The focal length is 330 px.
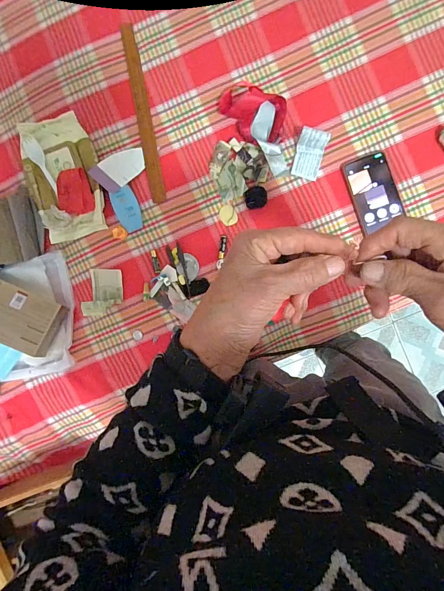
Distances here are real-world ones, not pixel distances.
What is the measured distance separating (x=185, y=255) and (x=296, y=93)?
14.07 inches

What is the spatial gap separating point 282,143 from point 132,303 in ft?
1.320

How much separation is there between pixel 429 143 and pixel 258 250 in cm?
52.5

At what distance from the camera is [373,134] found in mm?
594

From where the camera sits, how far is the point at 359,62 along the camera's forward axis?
23.49 inches

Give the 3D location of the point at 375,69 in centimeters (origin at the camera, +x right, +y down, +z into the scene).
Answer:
(27.5, -40.6, 59.2)

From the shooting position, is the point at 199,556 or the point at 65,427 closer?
the point at 199,556

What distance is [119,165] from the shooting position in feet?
2.008

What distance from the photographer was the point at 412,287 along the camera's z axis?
23.9 cm

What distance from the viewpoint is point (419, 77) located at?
58.5 centimetres

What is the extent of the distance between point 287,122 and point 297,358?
0.854m

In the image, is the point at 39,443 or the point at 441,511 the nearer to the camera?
the point at 441,511

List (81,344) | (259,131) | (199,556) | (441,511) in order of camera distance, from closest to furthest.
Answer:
1. (199,556)
2. (441,511)
3. (259,131)
4. (81,344)

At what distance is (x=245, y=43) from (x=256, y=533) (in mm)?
730

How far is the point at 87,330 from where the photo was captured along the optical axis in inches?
24.99

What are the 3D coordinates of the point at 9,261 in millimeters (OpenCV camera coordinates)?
(-391, -63, 607)

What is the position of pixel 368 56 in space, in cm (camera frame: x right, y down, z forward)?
(26.3, -42.9, 59.2)

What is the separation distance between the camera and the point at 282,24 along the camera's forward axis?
599 mm

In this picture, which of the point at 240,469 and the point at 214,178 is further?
the point at 214,178

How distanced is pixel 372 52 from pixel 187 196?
418 mm

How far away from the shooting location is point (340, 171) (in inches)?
23.61

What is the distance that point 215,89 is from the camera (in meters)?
0.608

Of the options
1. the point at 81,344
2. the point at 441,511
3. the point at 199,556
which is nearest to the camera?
the point at 199,556
